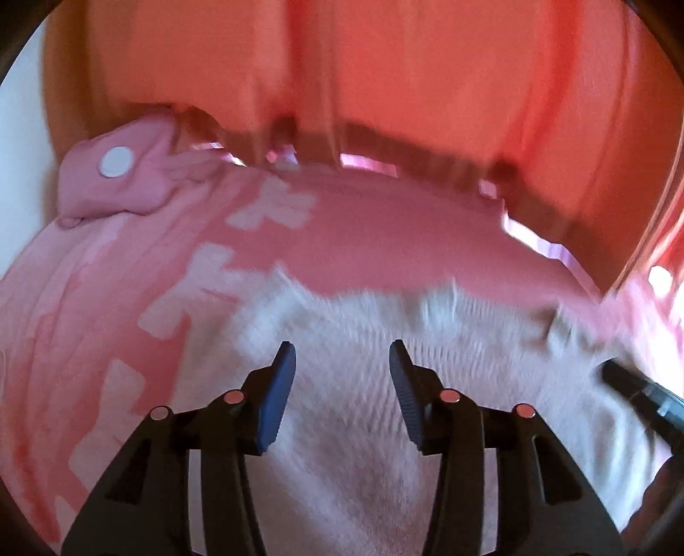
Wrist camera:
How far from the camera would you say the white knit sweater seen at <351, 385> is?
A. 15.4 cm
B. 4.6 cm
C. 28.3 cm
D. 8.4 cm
A.

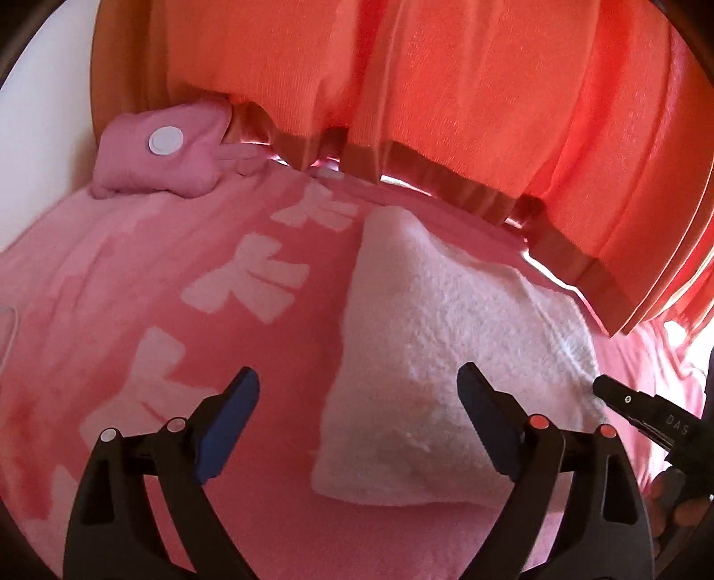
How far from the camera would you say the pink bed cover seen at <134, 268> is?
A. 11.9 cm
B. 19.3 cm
B.

